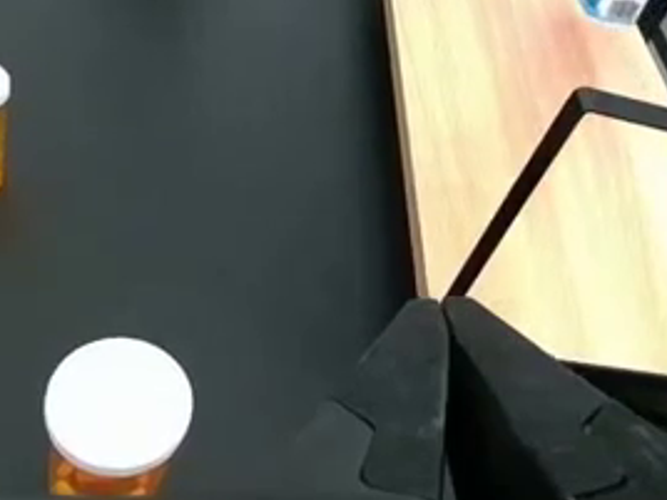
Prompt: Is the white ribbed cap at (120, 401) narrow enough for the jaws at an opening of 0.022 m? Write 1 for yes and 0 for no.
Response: 0

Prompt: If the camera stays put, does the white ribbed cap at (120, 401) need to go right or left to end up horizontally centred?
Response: right

